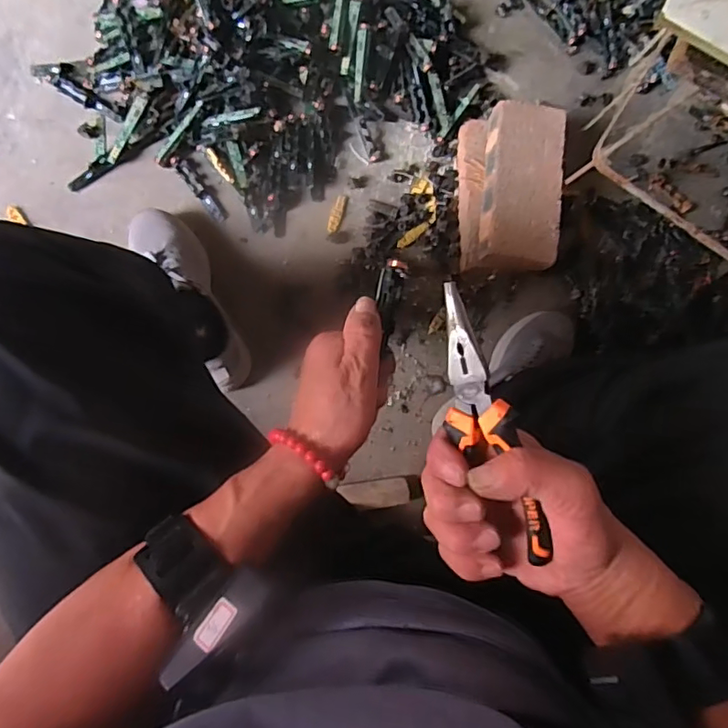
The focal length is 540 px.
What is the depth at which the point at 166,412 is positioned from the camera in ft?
1.64

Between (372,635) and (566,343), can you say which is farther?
(566,343)

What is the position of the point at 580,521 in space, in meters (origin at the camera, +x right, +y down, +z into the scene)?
(0.111, 0.081, 0.275)

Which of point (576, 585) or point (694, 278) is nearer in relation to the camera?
point (576, 585)

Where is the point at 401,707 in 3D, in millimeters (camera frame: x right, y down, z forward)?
(18, 166, 260)

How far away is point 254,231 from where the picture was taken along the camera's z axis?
76.9cm

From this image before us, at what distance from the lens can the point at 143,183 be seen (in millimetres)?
751

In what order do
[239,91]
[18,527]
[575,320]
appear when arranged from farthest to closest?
1. [575,320]
2. [239,91]
3. [18,527]

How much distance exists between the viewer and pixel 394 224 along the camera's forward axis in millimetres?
791

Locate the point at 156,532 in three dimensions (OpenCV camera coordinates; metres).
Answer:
(-0.119, 0.097, 0.307)

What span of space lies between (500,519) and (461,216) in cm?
57.3

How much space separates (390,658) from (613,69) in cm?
89.5

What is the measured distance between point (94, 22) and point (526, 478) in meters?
0.82

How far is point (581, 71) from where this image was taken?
835mm

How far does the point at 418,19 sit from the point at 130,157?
460 millimetres

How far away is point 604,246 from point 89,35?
0.81 m

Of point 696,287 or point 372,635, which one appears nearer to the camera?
point 372,635

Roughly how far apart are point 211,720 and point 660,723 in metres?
0.21

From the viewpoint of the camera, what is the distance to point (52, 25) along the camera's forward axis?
2.402 ft

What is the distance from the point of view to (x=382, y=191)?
0.79 metres

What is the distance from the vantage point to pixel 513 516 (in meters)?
0.32

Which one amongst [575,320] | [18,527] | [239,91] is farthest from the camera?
[575,320]

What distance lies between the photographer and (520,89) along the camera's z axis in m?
0.82
